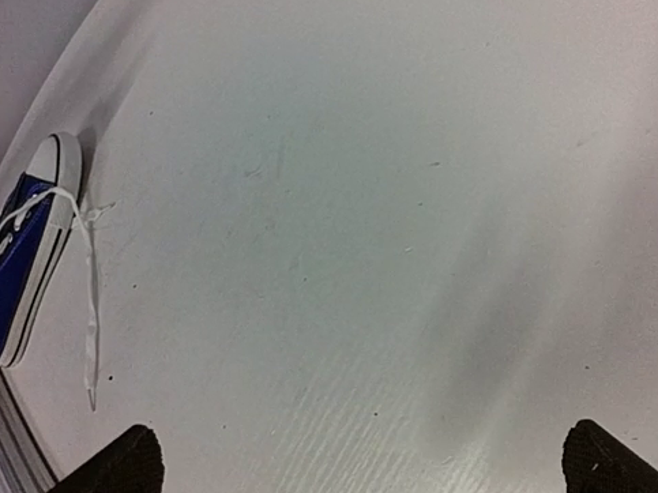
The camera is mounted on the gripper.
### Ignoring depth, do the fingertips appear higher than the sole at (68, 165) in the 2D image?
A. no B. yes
A

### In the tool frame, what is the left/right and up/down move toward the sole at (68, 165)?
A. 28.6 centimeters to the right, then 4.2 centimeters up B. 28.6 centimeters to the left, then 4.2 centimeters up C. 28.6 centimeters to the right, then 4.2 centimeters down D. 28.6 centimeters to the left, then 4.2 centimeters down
D

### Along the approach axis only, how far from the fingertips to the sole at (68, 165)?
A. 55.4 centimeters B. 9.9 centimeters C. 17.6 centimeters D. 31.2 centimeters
D

